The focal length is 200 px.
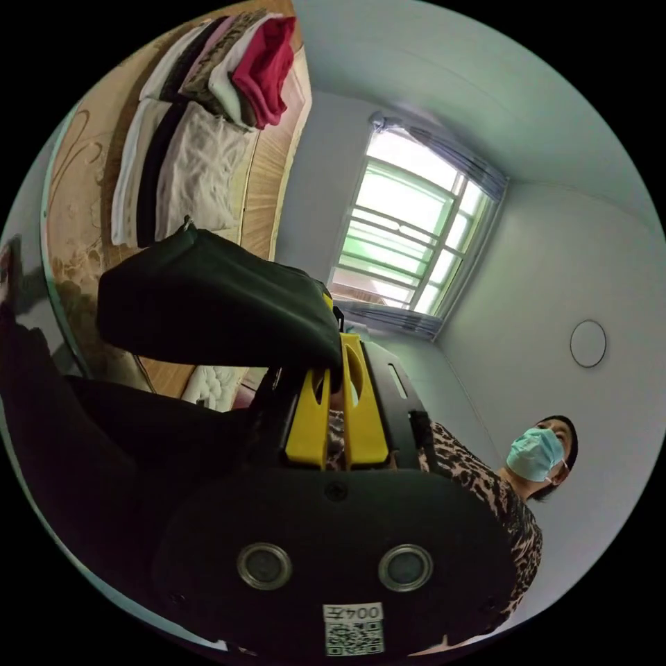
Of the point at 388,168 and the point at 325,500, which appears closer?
the point at 325,500

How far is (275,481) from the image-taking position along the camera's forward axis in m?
0.05

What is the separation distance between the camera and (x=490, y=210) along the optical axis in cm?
198.1

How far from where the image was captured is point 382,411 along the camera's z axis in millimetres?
76

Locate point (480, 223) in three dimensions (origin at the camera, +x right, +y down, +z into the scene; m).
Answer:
(2.175, -1.734, 2.153)

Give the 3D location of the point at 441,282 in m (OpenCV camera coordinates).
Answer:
(1.782, -0.964, 2.942)

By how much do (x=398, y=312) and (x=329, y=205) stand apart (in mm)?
1954

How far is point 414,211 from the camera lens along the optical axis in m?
2.25

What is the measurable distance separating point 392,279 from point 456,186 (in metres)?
1.76

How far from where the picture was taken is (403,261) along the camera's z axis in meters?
2.73

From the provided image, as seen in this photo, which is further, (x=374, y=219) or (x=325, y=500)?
(x=374, y=219)

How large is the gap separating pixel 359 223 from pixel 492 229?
2068mm

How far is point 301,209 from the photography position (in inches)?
83.79

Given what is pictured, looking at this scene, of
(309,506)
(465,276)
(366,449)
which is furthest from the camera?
(465,276)

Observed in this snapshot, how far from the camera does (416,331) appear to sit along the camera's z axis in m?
3.38

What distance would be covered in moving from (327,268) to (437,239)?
1.72 m

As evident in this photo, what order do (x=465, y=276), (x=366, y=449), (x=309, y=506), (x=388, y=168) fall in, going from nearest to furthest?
1. (x=309, y=506)
2. (x=366, y=449)
3. (x=388, y=168)
4. (x=465, y=276)

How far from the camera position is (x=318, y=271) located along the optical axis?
2670 millimetres

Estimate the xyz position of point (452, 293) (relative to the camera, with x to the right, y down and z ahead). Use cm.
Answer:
(197.0, -77.9, 291.0)

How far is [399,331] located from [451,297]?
3.599 feet

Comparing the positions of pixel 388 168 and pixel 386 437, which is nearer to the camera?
pixel 386 437

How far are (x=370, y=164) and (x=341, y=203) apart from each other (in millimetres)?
660

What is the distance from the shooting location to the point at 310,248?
2.46 m
